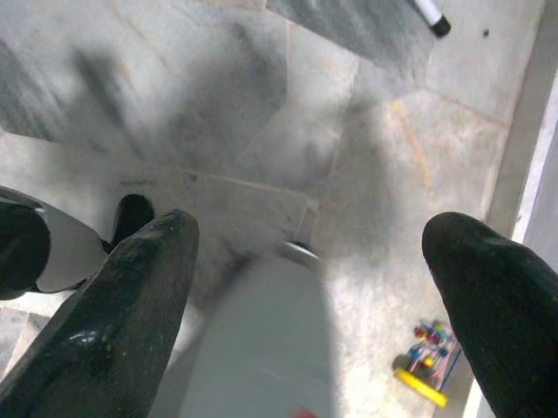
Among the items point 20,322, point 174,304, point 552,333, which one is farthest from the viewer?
point 20,322

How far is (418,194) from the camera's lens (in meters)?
0.64

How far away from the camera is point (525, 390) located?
63 mm

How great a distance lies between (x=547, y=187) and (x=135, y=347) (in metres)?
0.63

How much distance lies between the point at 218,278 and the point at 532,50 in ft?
2.26

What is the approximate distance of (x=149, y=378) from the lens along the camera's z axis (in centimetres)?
6.8

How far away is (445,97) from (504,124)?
0.379 ft

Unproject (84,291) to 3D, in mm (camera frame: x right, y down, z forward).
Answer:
(-34, 15, 62)

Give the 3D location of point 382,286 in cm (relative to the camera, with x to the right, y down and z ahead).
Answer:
(18.7, 14.8, 63.1)

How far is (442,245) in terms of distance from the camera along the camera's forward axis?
0.09 metres

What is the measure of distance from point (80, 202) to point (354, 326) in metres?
0.54

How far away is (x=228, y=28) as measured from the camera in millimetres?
648

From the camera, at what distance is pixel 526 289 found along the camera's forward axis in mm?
63

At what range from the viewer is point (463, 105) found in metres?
0.64

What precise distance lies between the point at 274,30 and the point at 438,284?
2.132 ft

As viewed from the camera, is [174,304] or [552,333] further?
[174,304]

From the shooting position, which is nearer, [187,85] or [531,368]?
[531,368]

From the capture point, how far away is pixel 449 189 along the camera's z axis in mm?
633

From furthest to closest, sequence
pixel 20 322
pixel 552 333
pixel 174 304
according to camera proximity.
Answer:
1. pixel 20 322
2. pixel 174 304
3. pixel 552 333

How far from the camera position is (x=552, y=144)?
0.54 metres

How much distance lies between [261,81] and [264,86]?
1.1 cm

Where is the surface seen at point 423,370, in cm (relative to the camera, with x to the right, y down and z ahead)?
(25.3, 28.8, 60.9)
